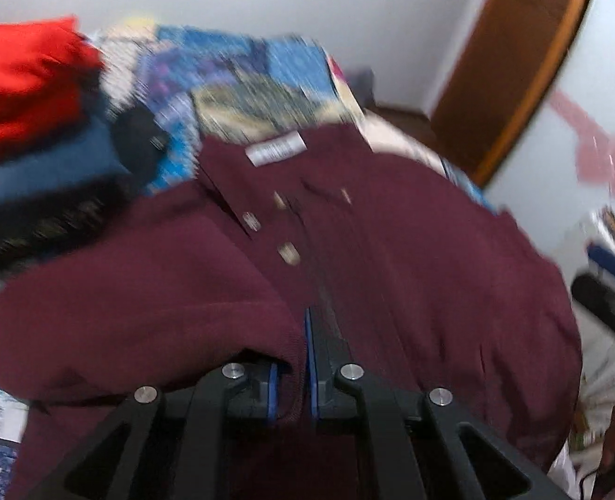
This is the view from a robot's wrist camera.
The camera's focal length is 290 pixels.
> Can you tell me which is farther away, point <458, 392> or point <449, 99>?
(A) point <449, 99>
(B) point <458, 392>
(A) point <449, 99>
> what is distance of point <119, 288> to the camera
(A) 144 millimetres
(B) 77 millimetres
(A) 144 millimetres
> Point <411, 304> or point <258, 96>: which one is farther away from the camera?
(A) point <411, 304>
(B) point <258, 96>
(B) point <258, 96>
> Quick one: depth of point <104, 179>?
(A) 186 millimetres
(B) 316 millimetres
(A) 186 millimetres
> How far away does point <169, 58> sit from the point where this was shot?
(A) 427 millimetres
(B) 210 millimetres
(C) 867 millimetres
(A) 427 millimetres
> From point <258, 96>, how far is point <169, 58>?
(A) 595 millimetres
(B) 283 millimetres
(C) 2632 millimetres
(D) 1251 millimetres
(B) 283 millimetres
